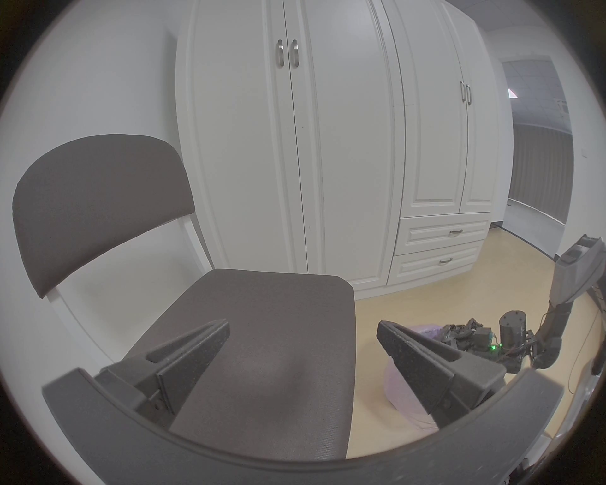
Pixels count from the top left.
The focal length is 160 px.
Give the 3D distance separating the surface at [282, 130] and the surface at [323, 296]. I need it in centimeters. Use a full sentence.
The estimated distance from the surface at [323, 296] to the surface at [282, 130] is 49 cm.
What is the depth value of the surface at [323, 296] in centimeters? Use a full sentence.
The estimated depth of the surface at [323, 296] from the camera is 29 cm.
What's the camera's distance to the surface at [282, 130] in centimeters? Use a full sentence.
The surface at [282, 130] appears at a camera distance of 45 cm.
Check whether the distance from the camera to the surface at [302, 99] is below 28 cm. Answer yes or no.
no
